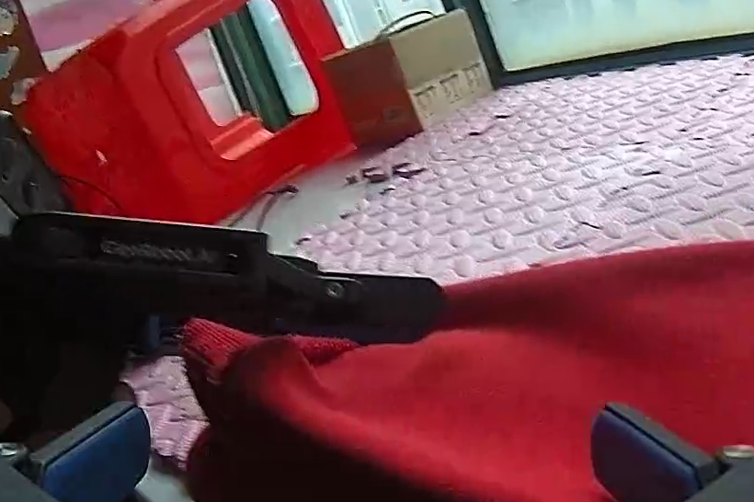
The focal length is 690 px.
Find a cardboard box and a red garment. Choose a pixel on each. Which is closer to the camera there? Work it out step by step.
Cardboard box: at (413, 77), depth: about 88.0 cm
Red garment: at (657, 335), depth: about 19.2 cm
Compare the depths: 19.2 < 88.0
Closer: red garment
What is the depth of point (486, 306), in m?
0.238
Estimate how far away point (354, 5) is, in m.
1.149
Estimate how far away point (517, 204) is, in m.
0.493
